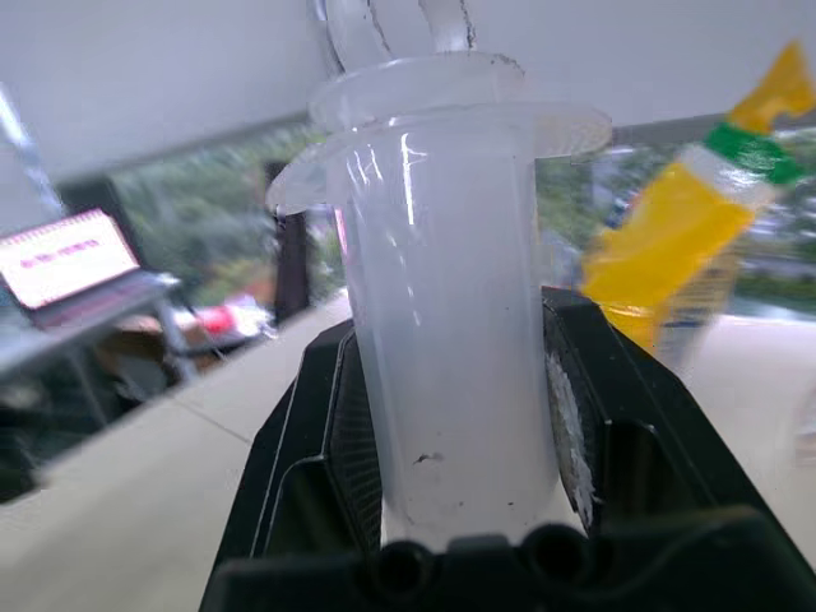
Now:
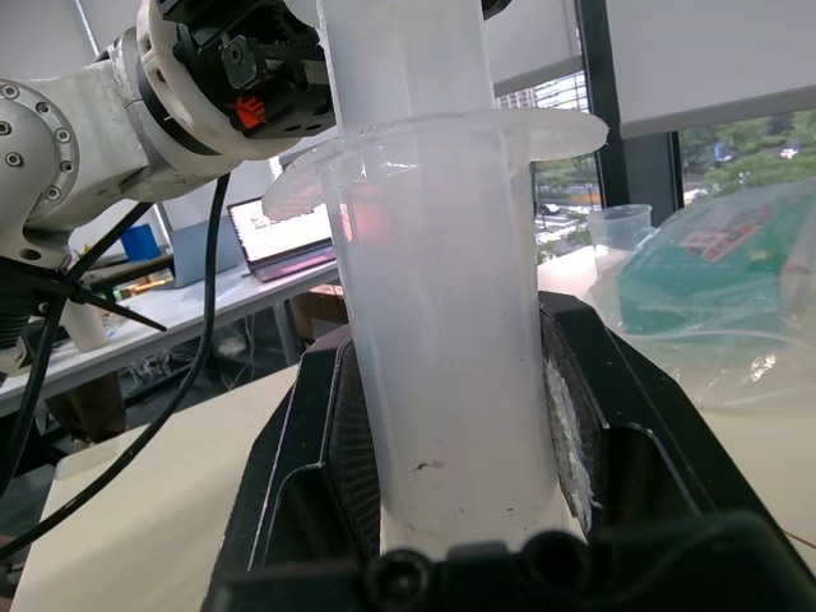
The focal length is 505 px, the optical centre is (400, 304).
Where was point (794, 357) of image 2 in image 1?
hidden
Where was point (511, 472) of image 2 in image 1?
moved
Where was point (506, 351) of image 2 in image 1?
moved
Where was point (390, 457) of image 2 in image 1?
moved
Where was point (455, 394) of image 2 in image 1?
moved
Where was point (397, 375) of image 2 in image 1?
moved
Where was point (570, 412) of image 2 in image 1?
on the gripper
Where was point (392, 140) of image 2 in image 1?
moved
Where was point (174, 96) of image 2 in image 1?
out of view
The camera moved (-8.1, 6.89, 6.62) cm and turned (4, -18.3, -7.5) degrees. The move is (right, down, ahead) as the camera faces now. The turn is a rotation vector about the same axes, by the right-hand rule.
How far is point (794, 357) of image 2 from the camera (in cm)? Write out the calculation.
Match in image 1: hidden, so can't triangulate
Depth ≈ 34.9 cm
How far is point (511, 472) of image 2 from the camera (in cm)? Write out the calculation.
Match in image 1: it moved, so can't triangulate
Depth ≈ 8.2 cm
